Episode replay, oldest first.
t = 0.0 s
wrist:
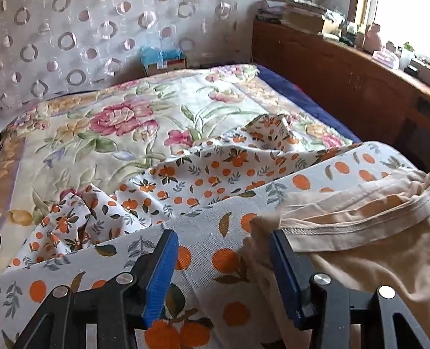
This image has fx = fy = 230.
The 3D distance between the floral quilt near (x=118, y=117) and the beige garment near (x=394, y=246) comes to 88.5 cm.
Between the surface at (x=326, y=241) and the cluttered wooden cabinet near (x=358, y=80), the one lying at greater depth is the cluttered wooden cabinet near (x=358, y=80).
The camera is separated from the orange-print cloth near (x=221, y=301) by 13.7 cm.
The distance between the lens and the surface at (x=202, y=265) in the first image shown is 15.6 cm.
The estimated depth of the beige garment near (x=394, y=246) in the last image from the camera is 12.0 cm.
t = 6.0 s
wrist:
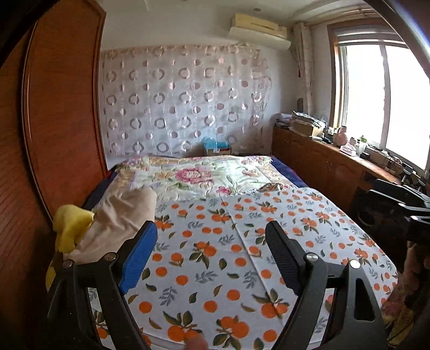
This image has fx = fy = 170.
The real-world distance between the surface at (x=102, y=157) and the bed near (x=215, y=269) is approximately 119.8 cm.
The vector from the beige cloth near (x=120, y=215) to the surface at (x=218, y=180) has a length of 85.6 cm.
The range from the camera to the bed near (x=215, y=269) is 25.6 cm.
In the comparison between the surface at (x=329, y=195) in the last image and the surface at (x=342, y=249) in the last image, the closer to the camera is the surface at (x=342, y=249) in the last image.
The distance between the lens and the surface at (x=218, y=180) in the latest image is 111.7 cm.
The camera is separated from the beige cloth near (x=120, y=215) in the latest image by 29.8 cm.
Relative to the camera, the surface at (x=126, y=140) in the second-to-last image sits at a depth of 69.4 cm.
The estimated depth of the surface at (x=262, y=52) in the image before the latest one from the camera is 172.4 cm.
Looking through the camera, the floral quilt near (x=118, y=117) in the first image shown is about 80.0 cm away.
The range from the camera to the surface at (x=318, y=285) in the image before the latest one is 6.9 cm.
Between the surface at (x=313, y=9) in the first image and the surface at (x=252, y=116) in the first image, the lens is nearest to the surface at (x=252, y=116) in the first image.
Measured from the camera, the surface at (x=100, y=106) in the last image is 155.0 cm away.
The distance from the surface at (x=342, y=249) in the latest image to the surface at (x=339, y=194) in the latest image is 127.3 cm.
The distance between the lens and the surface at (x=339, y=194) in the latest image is 117.3 cm.
